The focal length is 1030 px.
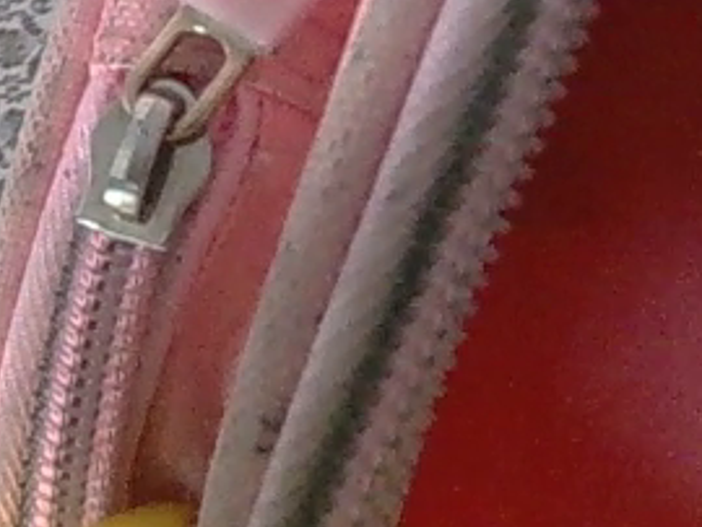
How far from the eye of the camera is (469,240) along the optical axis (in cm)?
6.7

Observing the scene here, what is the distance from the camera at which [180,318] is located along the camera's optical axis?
0.092 m

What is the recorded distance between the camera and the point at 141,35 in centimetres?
9.1

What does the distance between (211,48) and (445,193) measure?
33 mm

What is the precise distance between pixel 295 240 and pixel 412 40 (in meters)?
0.015

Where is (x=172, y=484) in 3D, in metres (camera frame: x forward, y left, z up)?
(0.094, 0.016, -0.020)

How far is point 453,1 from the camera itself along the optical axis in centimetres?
6.7

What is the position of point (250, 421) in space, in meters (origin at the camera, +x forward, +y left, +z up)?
(0.070, 0.007, -0.011)

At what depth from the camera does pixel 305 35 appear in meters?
0.091

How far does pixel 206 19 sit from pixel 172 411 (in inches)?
1.40

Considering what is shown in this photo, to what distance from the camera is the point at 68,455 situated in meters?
0.091

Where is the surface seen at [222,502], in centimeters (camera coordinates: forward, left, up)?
(7.1, 0.9, -1.6)

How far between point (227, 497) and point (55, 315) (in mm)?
29

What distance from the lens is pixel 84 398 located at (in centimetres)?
9.0

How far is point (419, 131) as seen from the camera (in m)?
0.066

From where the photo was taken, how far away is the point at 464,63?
0.217 ft
